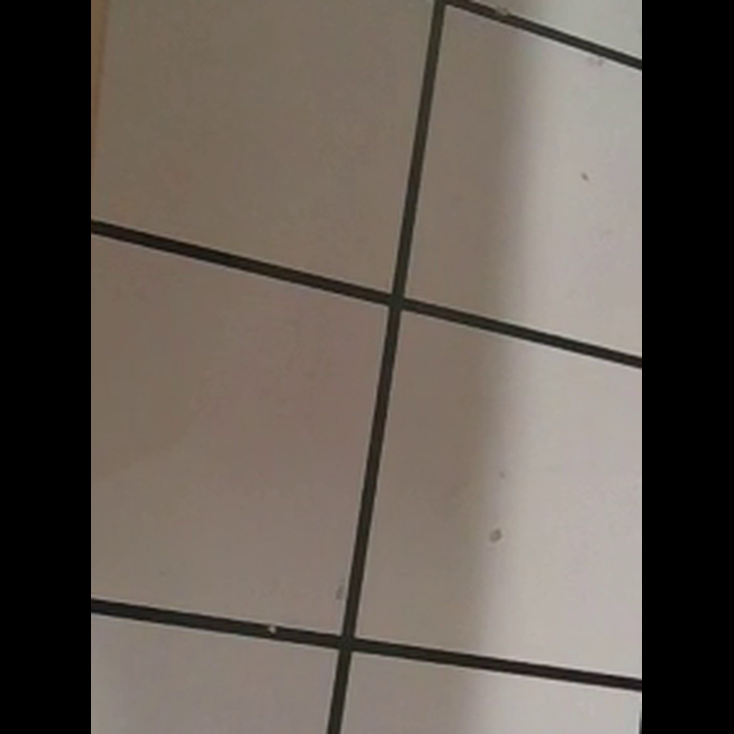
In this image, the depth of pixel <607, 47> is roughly 34.5 cm.
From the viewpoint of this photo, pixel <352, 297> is 29.8 cm away.
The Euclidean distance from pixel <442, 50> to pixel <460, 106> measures 1.8 cm.
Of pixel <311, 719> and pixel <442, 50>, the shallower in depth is pixel <311, 719>.
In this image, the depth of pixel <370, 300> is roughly 30.0 cm.
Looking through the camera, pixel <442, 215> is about 31.3 cm away.
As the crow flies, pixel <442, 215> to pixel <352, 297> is 4.0 cm.
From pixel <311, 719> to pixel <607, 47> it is 23.3 cm.
